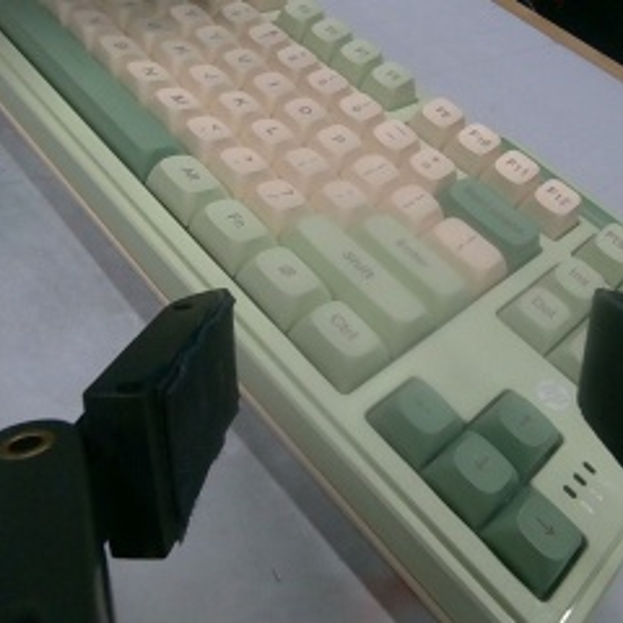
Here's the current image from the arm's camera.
Coming at the green space bar from the same side as the Ctrl key @ x=333, y=336: is that the left or right in the camera image?

right

If the image were cropped to keep only x >= width / 2, would the green space bar be cut out?

yes

If each object's y is its pixel distance from the top edge of the image, which is nearer zero, the green space bar or the Ctrl key @ x=333, y=336?

the green space bar

